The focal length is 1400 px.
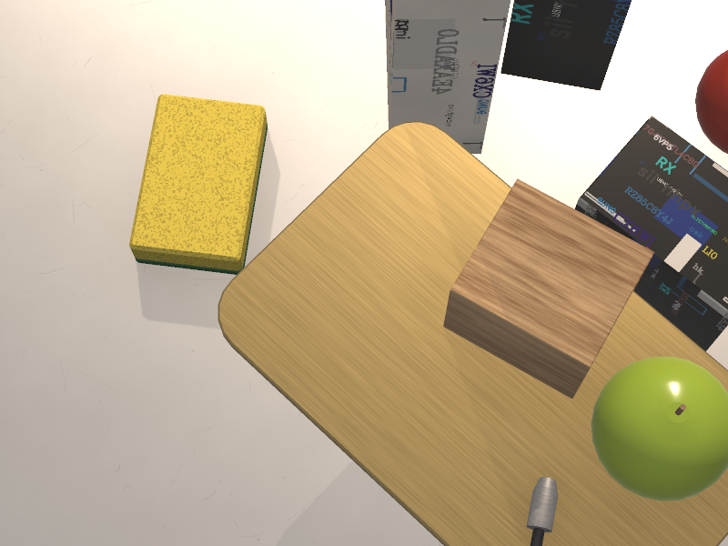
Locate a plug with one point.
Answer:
[542, 510]

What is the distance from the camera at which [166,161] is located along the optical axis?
77.8 cm

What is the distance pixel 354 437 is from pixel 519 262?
11.7 cm

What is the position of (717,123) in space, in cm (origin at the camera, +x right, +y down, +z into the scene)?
(19.4, -8.2, 76.9)

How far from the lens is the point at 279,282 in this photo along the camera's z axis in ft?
2.290

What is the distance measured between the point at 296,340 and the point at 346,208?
0.074 m

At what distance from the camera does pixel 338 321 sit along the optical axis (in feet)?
2.268

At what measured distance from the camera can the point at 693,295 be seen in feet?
2.289

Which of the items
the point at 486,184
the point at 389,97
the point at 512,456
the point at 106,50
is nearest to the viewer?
the point at 512,456

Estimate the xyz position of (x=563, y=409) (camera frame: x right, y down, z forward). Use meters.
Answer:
(0.097, 0.066, 0.677)

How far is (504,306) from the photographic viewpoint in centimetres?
63.4

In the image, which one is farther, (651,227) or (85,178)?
(85,178)

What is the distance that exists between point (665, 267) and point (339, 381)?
0.564 ft

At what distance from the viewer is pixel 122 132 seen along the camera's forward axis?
2.662ft

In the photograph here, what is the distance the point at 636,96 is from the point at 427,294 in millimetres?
211

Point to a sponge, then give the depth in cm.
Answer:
(199,184), 77.3 cm

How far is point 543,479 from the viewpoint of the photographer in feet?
2.151

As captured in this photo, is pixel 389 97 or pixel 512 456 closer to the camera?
pixel 512 456

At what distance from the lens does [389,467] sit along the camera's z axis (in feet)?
2.189
